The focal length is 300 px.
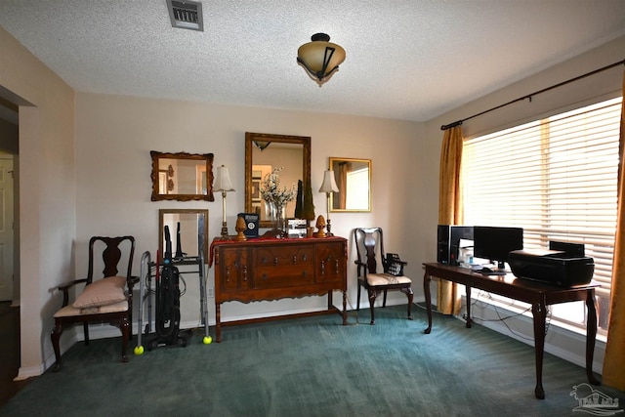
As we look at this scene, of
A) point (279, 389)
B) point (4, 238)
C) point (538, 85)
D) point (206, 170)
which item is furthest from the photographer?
point (4, 238)

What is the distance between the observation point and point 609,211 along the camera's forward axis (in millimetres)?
2342

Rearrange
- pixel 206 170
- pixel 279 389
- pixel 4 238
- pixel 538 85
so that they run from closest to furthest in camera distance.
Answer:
pixel 279 389 → pixel 538 85 → pixel 206 170 → pixel 4 238

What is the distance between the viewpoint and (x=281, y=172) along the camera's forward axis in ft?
12.0

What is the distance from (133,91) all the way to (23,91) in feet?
3.22

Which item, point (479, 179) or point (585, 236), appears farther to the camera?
point (479, 179)

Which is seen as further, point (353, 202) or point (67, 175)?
point (353, 202)

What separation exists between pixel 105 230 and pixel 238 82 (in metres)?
2.10

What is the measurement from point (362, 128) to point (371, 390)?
3.06 meters

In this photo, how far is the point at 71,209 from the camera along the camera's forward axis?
3033mm

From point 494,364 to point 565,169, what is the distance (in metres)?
1.80

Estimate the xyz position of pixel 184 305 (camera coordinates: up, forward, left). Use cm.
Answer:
(-110, 341, 146)

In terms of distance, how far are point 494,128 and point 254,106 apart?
272 cm

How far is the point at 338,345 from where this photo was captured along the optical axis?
114 inches

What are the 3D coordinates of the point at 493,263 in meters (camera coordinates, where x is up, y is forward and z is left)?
(-0.56, 3.05, -1.84)

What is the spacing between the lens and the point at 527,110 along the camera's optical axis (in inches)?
114

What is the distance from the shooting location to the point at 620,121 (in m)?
2.17

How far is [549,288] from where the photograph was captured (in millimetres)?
2143

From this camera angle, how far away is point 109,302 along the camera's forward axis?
2.56 metres

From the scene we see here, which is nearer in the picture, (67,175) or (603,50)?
(603,50)

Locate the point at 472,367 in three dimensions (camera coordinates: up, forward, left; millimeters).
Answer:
(-1316, 2477, -1320)

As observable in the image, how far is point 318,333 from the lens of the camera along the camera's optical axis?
3.18 m

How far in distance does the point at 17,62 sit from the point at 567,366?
4.89 m
